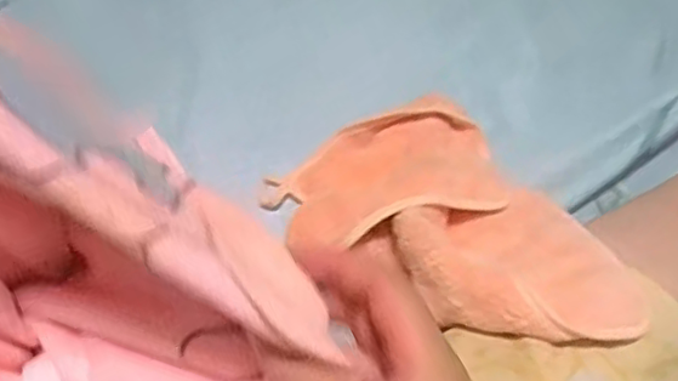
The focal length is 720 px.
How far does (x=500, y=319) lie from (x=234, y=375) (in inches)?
7.69

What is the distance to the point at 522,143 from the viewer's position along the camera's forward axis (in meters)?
0.62

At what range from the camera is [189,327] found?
30.2 cm

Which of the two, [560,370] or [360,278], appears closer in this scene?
[360,278]

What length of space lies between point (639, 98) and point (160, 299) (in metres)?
0.49

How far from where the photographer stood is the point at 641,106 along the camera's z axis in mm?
628

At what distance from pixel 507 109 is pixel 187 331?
415 millimetres

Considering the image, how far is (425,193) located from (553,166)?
5.72 inches

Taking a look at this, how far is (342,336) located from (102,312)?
111mm

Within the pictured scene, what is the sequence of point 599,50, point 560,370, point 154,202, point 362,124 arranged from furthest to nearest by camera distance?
point 599,50
point 362,124
point 560,370
point 154,202

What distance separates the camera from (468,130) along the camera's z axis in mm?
604

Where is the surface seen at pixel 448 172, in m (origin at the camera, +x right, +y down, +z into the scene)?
(0.083, -0.013, 0.548)

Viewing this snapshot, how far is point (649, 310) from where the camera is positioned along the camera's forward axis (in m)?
0.46

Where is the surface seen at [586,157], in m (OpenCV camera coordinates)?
(0.210, -0.028, 0.610)

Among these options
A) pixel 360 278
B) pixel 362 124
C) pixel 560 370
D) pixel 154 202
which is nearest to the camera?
pixel 154 202

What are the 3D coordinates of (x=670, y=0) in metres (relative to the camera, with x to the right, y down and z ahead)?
(0.320, -0.183, 0.699)

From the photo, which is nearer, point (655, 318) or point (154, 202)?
point (154, 202)

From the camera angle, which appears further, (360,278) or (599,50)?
(599,50)

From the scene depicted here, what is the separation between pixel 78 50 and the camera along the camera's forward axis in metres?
0.69

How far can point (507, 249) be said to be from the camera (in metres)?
0.53

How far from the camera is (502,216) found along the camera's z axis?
0.56m

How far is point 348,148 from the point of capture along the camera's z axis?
0.60 metres

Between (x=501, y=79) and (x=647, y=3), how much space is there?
0.18 m
